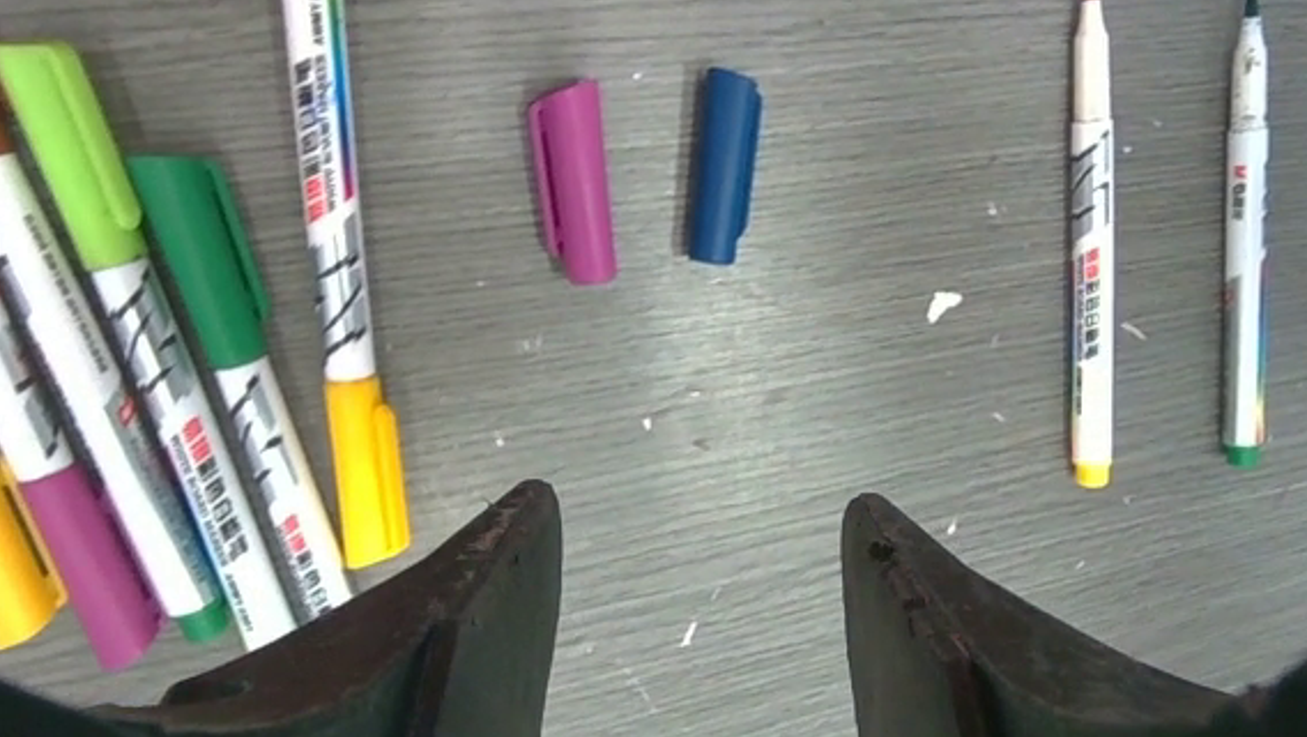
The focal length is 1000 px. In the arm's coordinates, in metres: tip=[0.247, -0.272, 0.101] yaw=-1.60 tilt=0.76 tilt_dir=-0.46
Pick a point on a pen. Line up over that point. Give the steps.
Pen: pixel (364, 434)
Where the gripper would land: (562, 400)
Gap right in the image ≈ -0.043 m
Gap up in the image ≈ -0.002 m
Image right, in the arm's axes = (cos(yaw), sin(yaw)) = (cos(-1.60), sin(-1.60)) = (-0.029, -1.000)
Image up, in the arm's axes = (-sin(yaw), cos(yaw)) = (1.000, -0.029)
Move = gap right × image right + gap up × image up = -0.043 × (-0.029, -1.000) + (-0.002) × (1.000, -0.029) = (-0.001, 0.043) m
Target = tip + move = (0.247, -0.272) + (-0.001, 0.043) = (0.246, -0.229) m
Length of the move = √((-0.001)² + 0.043²) = 0.043 m
Lined up before moving (within 0.02 m)? 0.043 ≥ 0.02, so no
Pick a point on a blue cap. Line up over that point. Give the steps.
Blue cap: pixel (730, 95)
Where the gripper would land: (562, 400)
Gap right in the image ≈ 0.034 m
Gap up in the image ≈ 0.066 m
Image right, in the arm's axes = (cos(yaw), sin(yaw)) = (cos(-1.60), sin(-1.60)) = (-0.029, -1.000)
Image up, in the arm's axes = (-sin(yaw), cos(yaw)) = (1.000, -0.029)
Move = gap right × image right + gap up × image up = 0.034 × (-0.029, -1.000) + 0.066 × (1.000, -0.029) = (0.065, -0.036) m
Target = tip + move = (0.247, -0.272) + (0.065, -0.036) = (0.312, -0.308) m
Length of the move = √(0.065² + (-0.036)²) = 0.074 m
Lined up before moving (within 0.02 m)? 0.074 ≥ 0.02, so no
